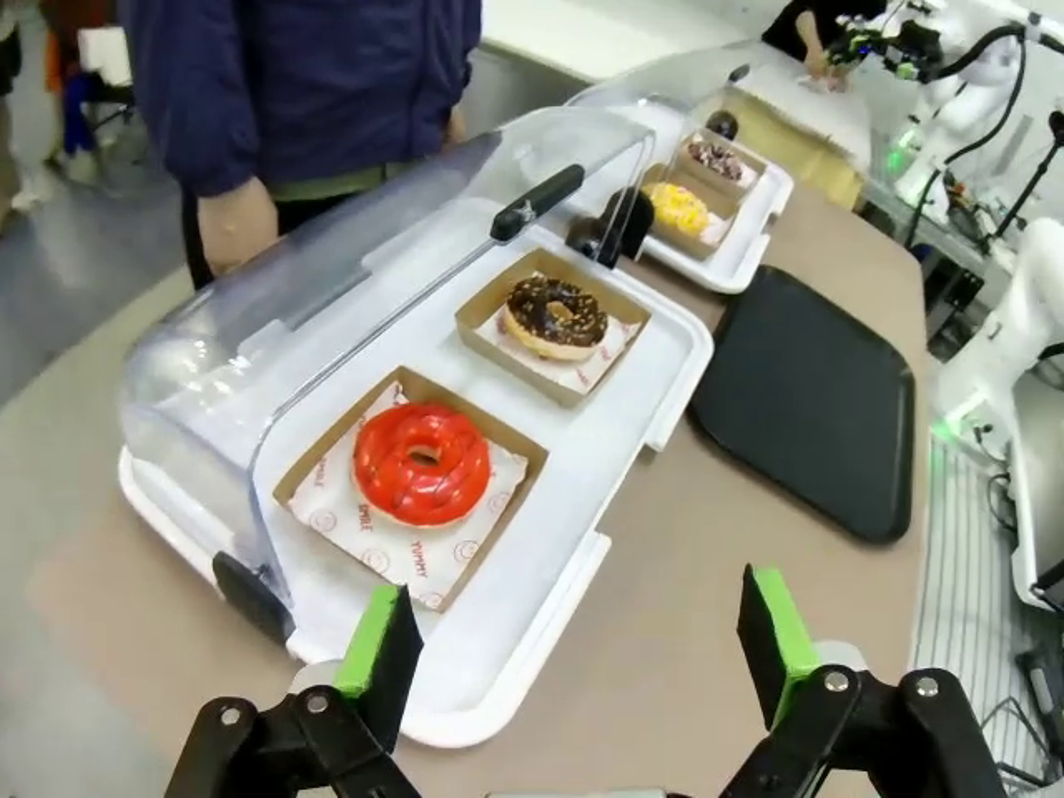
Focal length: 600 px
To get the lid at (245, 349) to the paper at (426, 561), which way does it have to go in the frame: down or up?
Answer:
down
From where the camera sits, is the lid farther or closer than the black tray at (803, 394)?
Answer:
closer
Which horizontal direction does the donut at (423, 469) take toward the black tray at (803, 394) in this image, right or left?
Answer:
right
